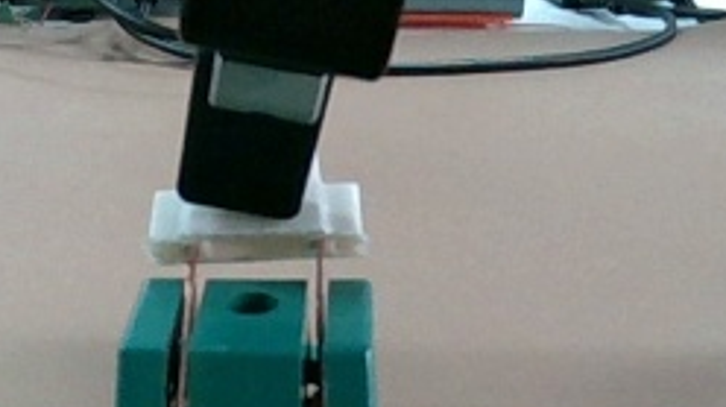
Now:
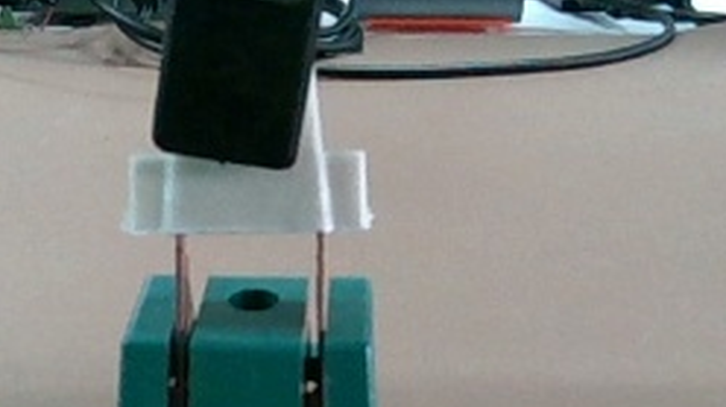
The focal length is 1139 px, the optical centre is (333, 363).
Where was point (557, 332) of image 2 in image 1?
[559, 333]
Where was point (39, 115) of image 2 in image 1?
[37, 112]
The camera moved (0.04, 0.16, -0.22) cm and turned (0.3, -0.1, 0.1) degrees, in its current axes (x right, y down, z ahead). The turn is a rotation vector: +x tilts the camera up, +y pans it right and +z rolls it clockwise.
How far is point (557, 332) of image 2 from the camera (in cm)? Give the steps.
Same point in image 1: (559, 333)
Lens distortion: small
With the camera's turn undone = (559, 333) rotated by (-0.3, 0.1, -0.1) degrees = (561, 339)
Shift in y = 339 - 332 = 7 px, too small to triangulate
Estimated depth ≈ 29.2 cm
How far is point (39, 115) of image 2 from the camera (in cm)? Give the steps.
Same point in image 1: (37, 112)
Lens distortion: small
With the camera's turn undone = (37, 112) rotated by (-0.3, 0.1, -0.1) degrees = (39, 119)
Shift in y = 119 - 115 = 4 px, too small to triangulate
Estimated depth ≈ 47.3 cm
